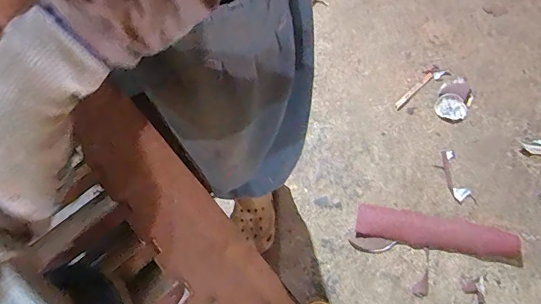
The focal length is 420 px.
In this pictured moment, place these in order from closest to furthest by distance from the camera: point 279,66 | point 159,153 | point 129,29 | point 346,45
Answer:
point 129,29
point 159,153
point 279,66
point 346,45

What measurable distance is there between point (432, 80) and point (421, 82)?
0.111 feet

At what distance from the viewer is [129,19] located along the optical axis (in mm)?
238

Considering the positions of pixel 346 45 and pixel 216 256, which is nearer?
pixel 216 256

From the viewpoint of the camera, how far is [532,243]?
1.099 metres

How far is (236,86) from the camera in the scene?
0.542 metres

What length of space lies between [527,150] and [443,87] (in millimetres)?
294

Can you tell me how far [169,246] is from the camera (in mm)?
333

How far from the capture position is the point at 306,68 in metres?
0.663

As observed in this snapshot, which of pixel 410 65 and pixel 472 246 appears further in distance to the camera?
pixel 410 65

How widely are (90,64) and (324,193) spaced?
0.977 m

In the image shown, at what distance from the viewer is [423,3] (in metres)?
1.422

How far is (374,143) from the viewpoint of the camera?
1.224m

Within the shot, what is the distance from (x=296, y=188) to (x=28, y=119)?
0.969m

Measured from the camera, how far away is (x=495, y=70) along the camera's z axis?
1.322 m

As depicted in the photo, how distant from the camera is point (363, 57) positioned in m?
1.339

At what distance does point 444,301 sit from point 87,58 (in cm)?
105.7

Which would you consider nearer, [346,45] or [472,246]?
[472,246]

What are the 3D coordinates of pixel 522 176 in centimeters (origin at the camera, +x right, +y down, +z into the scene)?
(70.1, 6.9, 118.0)

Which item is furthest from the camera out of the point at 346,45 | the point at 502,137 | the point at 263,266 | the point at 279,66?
the point at 346,45

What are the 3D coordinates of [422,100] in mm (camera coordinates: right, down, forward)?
(457, -155, 1279)

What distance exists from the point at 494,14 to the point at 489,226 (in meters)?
0.729

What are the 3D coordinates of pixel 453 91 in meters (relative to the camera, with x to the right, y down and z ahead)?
(0.551, -0.181, 1.280)
